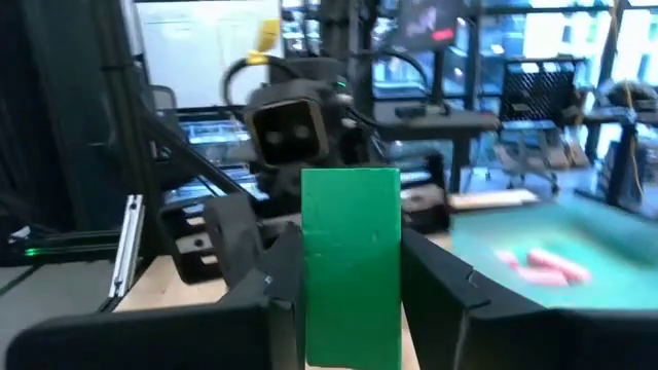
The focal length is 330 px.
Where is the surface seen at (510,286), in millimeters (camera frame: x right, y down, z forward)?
(192, 109, 370)

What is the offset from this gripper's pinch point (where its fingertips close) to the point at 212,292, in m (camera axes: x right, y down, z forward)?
(-0.178, 0.123, 0.341)

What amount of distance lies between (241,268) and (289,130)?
84 mm

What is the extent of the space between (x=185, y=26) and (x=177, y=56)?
0.258 meters

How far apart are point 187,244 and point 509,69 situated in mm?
2251

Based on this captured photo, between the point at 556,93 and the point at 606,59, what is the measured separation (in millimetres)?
1689

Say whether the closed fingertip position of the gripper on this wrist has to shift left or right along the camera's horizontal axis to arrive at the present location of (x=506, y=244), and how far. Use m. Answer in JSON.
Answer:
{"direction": "right", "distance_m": 0.259}

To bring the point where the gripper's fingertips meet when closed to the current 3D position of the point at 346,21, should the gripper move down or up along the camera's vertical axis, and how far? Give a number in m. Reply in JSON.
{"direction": "up", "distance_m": 0.199}

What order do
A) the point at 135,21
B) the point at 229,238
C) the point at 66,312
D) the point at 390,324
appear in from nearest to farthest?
the point at 390,324 → the point at 229,238 → the point at 66,312 → the point at 135,21

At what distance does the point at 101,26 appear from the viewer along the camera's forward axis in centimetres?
44.6

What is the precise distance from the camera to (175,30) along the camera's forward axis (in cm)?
284.1

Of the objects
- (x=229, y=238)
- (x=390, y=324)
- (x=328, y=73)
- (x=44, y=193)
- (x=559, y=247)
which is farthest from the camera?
(x=44, y=193)

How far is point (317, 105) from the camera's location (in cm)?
19.8

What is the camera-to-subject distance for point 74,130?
6.747 ft

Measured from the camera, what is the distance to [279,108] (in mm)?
195

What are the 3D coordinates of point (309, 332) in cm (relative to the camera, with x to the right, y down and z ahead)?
(-0.5, 2.9, 6.6)

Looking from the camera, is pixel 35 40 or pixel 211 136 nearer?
pixel 35 40

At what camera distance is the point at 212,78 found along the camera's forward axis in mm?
2971

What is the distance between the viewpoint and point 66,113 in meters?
2.021

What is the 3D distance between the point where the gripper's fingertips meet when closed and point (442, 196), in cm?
10.8

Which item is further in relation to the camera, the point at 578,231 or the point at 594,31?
the point at 594,31

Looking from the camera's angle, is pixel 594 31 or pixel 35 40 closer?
pixel 35 40

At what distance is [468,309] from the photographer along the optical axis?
0.061 meters

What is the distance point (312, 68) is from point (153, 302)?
1.222 feet

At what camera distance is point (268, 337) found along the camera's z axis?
0.037 metres

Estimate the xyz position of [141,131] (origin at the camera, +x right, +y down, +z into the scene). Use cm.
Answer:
(-29.0, -8.4, 49.4)

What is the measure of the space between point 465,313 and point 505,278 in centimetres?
36.6
